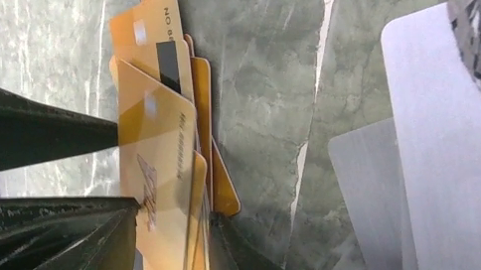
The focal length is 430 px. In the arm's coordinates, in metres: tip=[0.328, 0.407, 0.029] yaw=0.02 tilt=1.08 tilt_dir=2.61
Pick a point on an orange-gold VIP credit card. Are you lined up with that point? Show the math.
Orange-gold VIP credit card: at (157, 121)
Going straight down, the gripper lands at: (189, 213)
Gap right in the picture ≈ -0.021 m
Gap up in the picture ≈ 0.028 m
Picture right, in the arm's axes = (cos(yaw), sin(yaw)) = (cos(0.02), sin(0.02)) = (1.000, 0.020)
Picture up, in the arm's axes = (-sin(yaw), cos(yaw)) = (-0.020, 1.000)
Move = gap right × picture right + gap up × picture up = -0.021 × (1.000, 0.020) + 0.028 × (-0.020, 1.000) = (-0.022, 0.028) m
Goal = tip + move = (0.328, 0.407) + (-0.022, 0.028) = (0.306, 0.435) m
Distance to move = √((-0.022)² + 0.028²) = 0.036 m
Lined up (within 0.02 m)? 0.036 ≥ 0.02, so no
